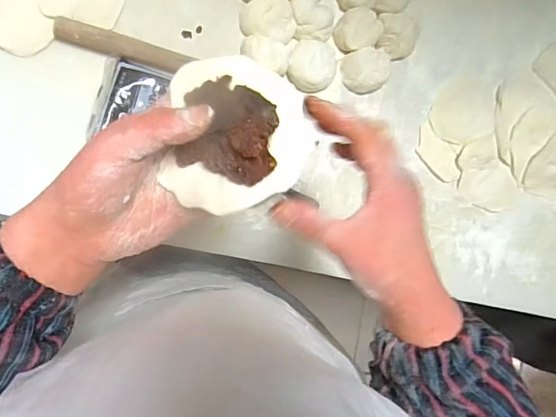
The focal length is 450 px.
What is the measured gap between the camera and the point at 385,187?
0.294 meters

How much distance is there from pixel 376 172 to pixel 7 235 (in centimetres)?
22.4

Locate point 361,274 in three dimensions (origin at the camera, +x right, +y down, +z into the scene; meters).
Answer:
(0.049, 0.040, 0.291)

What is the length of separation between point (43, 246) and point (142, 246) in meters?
0.056

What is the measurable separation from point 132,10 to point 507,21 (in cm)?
47.8

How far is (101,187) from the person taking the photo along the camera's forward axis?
22.5 centimetres

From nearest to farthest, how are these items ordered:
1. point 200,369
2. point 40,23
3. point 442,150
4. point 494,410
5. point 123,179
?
point 200,369 → point 123,179 → point 494,410 → point 40,23 → point 442,150

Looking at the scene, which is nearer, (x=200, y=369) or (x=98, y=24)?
(x=200, y=369)

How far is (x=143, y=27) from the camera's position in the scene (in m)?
0.490

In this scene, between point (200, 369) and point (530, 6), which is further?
point (530, 6)

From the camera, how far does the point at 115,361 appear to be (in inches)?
9.18

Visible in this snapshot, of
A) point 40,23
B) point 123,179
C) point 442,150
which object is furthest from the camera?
point 442,150

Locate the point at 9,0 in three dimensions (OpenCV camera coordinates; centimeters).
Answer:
(-28.8, -22.3, 44.0)

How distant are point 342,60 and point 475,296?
349 millimetres

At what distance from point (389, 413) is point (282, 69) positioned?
0.378 metres

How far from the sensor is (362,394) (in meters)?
0.246

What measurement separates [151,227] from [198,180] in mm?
40

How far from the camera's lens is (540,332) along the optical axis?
3.550ft

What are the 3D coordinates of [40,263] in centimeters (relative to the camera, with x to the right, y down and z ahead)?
(-13.6, 3.1, 24.3)

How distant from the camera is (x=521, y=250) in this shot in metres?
0.650

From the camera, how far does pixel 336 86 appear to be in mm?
567

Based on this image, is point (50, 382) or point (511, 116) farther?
point (511, 116)

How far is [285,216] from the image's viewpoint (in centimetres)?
27.4
